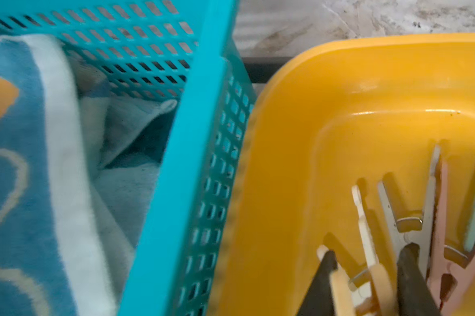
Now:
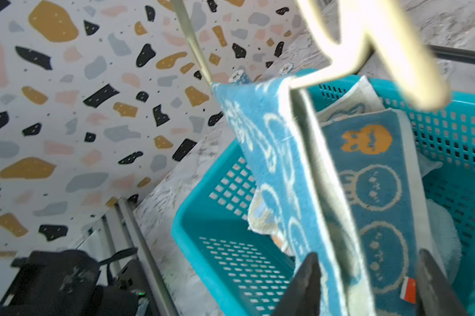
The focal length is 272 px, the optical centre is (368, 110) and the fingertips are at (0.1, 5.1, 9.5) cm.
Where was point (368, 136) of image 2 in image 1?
out of view
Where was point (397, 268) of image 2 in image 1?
out of view
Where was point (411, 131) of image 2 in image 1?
[71, 66]
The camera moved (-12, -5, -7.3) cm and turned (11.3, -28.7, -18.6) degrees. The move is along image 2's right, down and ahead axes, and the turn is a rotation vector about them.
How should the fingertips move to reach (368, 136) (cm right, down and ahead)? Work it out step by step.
Match in image 1: out of view, so can't triangulate
Estimated depth ≈ 31.1 cm
Right of the camera ≈ 0.1 cm
Down from the camera ≈ 2.8 cm
From the fingertips = (right, down, depth) − fingertips = (0.1, 2.8, 31.1) − (0.1, 5.1, 9.5) = (0.0, -2.3, 21.6) cm
Between the fingers? no
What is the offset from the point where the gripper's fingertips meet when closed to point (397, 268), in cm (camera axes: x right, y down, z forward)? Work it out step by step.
Match in image 1: out of view, so can't triangulate
Estimated depth ≈ 22.4 cm
Right of the camera ≈ 2.5 cm
Down from the camera ≈ 12.2 cm
From the fingertips = (right, down, depth) − fingertips = (2.5, 12.2, 22.4) − (0.1, 5.1, 9.5) = (2.4, 7.1, 12.9) cm
Between the fingers? no
